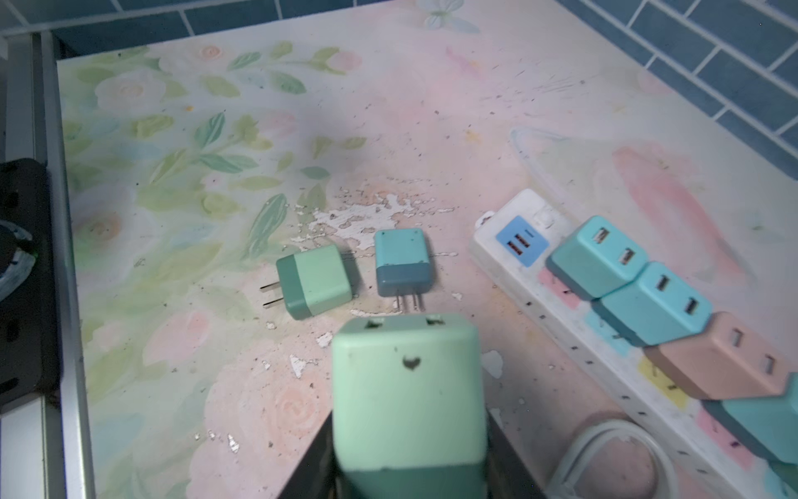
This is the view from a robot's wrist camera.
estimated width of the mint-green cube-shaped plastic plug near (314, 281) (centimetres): 4.5
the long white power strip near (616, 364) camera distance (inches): 7.6
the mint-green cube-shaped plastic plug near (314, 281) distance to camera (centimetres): 20.2
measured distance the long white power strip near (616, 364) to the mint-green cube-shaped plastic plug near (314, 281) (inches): 8.5
